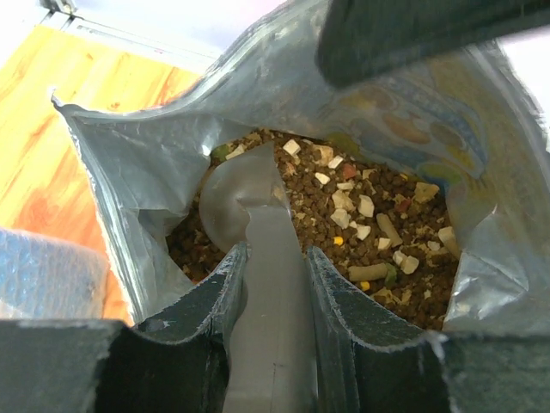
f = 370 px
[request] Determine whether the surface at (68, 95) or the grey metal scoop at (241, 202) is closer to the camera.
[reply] The grey metal scoop at (241, 202).
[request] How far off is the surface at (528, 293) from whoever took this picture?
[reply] Approx. 15 centimeters.
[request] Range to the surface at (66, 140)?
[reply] Approx. 43 centimeters.
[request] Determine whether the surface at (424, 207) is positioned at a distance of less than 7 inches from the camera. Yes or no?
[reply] No.
